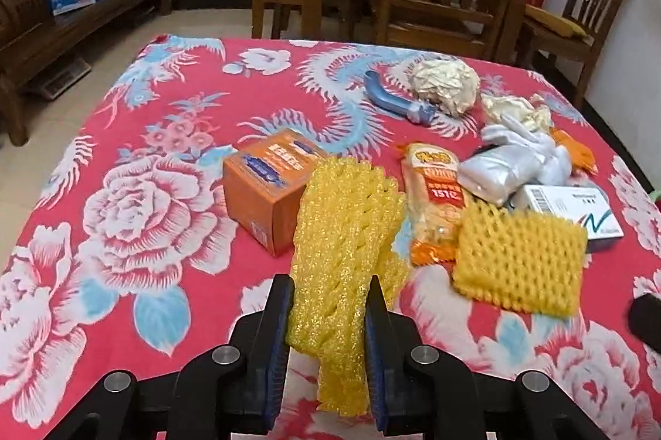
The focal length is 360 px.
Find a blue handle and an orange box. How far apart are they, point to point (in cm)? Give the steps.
Blue handle: at (396, 102), depth ~ 31.9 cm
Orange box: at (267, 190), depth ~ 17.5 cm
Difference across the image ~ 12.2 cm
Depth difference = 31.9 - 17.5 = 14.4 cm
Straight-line distance = sqrt(difference across the image**2 + depth difference**2) = sqrt(12.2**2 + 14.4**2) = 18.9 cm
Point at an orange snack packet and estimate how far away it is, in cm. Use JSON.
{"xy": [434, 196], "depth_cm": 21.5}
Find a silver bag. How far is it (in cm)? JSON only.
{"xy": [496, 173], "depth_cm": 20.4}
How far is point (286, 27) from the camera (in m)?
1.900
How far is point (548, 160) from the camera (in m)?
0.245
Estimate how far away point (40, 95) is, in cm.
132.7
